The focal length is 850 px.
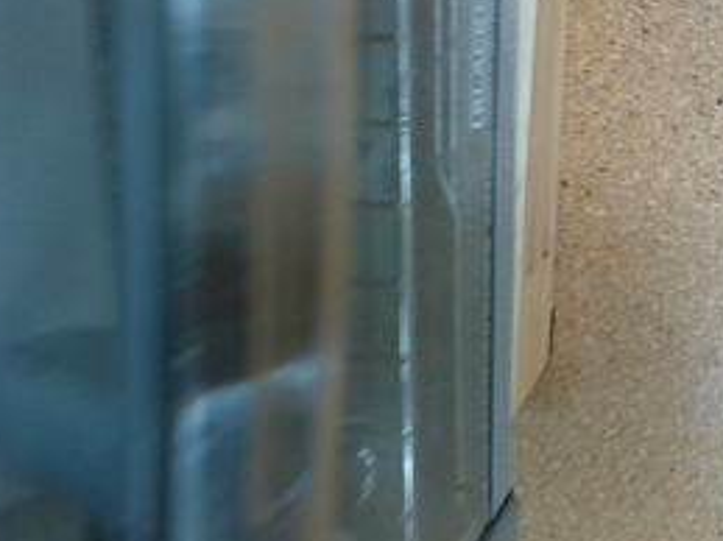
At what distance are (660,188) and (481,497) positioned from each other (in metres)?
0.13

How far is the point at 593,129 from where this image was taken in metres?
0.30

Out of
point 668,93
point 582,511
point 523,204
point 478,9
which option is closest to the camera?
point 478,9

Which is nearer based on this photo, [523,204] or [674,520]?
[523,204]

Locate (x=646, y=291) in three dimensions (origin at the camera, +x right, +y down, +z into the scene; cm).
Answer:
(10.2, 0.7, 30.4)

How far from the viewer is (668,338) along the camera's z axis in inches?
11.98

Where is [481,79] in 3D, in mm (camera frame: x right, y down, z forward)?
(32, -51, 229)

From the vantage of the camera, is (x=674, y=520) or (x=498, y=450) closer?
(x=498, y=450)

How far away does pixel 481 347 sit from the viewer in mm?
243

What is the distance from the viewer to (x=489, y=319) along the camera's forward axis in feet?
0.80

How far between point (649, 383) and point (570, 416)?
32mm

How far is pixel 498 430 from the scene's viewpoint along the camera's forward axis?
0.833 feet

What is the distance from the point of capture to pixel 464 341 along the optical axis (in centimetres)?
23.9

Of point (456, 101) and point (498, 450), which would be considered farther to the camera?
point (498, 450)

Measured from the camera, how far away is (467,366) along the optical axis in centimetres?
24.0

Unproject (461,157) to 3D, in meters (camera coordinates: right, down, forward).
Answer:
(0.027, -0.031, 0.231)

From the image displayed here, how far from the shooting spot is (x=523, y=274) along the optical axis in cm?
26.0

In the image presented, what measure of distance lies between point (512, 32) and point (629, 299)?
0.12 meters

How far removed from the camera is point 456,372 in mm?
237

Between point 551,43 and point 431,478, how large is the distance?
0.458 ft

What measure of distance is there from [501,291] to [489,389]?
0.03 meters

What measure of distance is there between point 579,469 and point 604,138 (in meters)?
0.13

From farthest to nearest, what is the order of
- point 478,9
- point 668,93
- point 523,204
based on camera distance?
point 668,93
point 523,204
point 478,9
